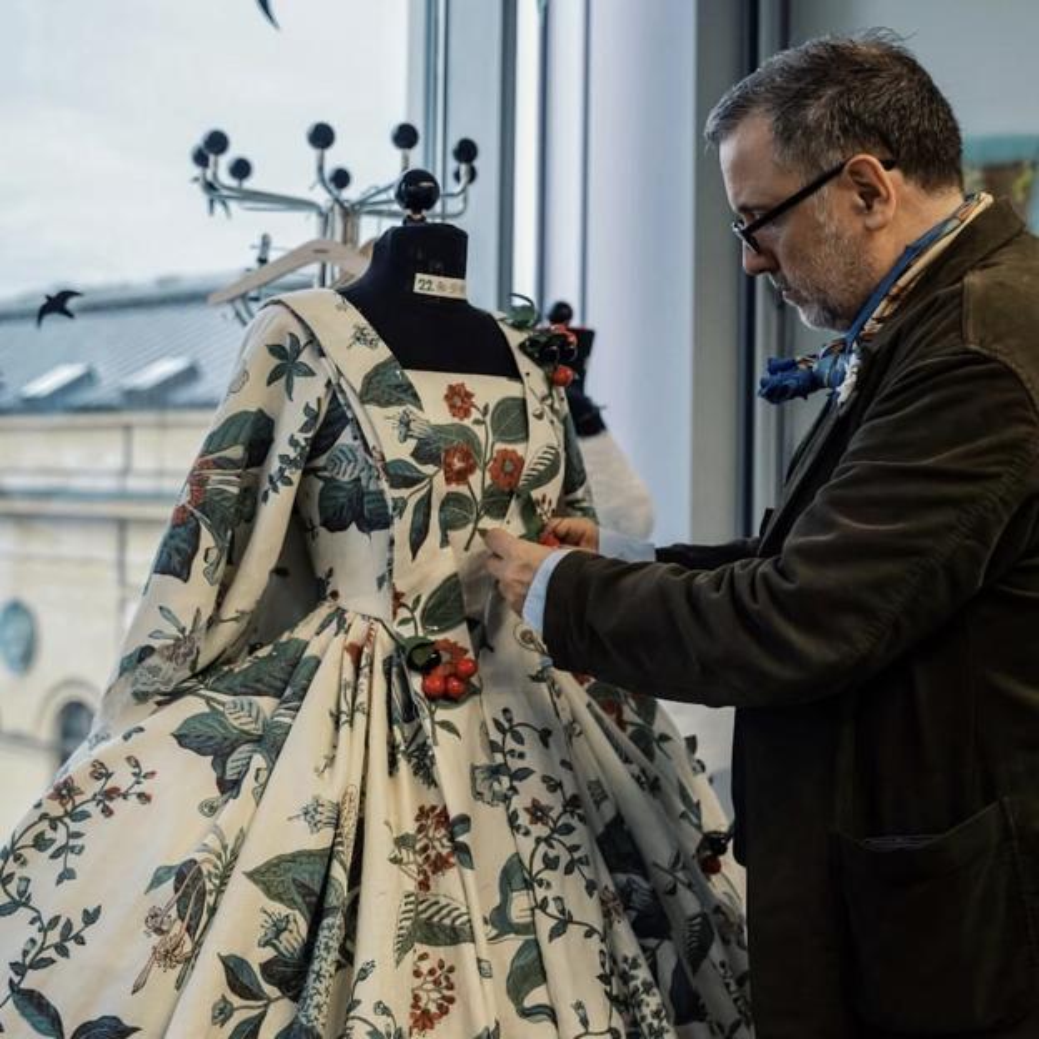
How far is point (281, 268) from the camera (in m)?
1.652
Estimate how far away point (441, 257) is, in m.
1.286
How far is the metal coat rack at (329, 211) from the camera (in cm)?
181.2
